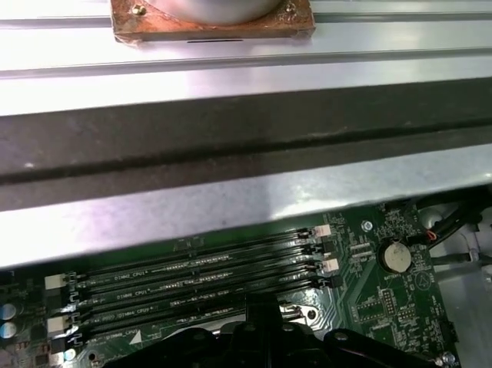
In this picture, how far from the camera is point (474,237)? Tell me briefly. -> I'd estimate 9.5 inches.
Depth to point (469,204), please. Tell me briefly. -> About 9.2 inches from the camera.
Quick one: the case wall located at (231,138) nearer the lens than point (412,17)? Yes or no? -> Yes
